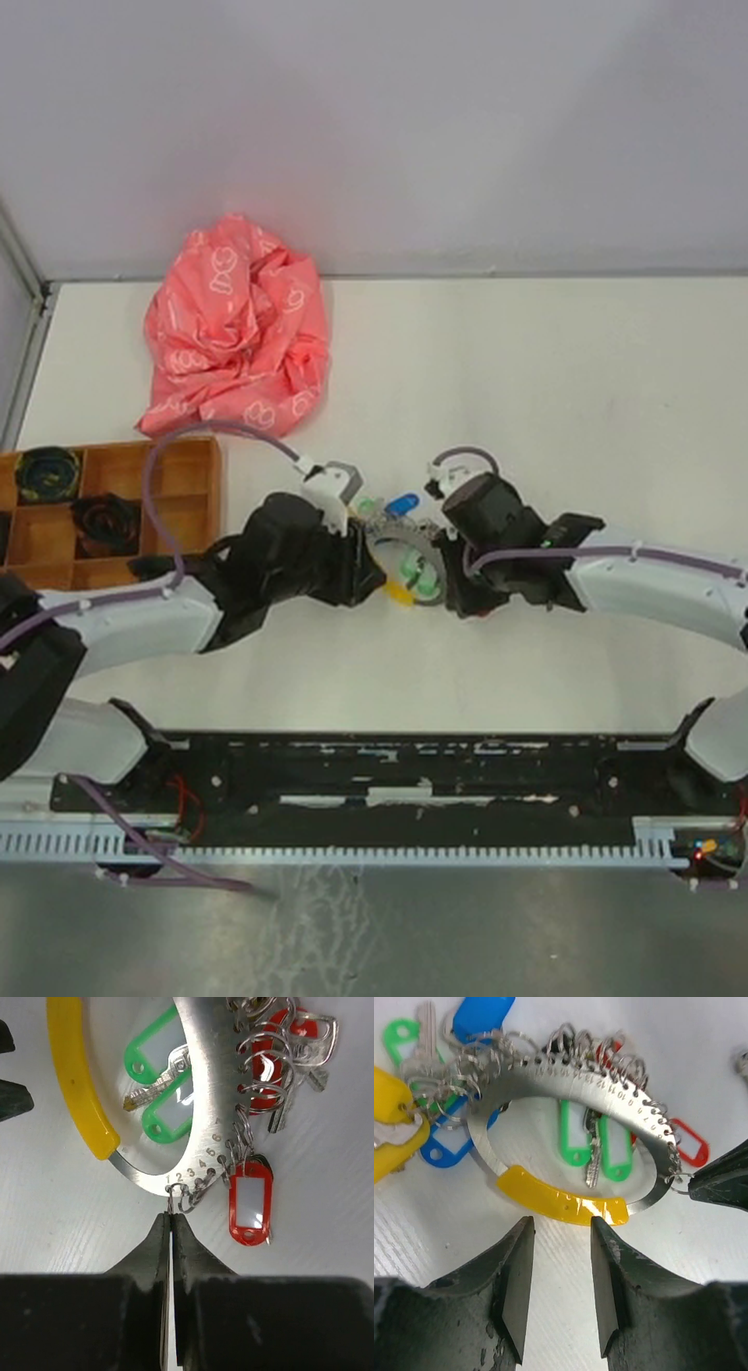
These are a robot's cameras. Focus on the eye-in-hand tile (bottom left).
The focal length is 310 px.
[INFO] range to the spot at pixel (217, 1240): 180mm
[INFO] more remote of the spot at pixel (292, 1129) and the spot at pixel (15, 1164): the spot at pixel (15, 1164)
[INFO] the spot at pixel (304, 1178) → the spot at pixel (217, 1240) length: 60mm
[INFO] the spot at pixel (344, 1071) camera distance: 137mm
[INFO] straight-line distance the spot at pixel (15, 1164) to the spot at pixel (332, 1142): 185mm
